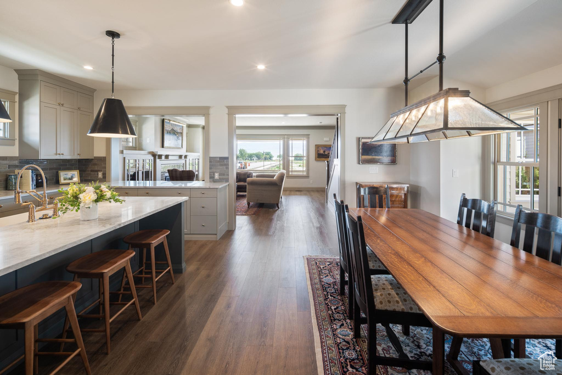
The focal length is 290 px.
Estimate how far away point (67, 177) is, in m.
4.793
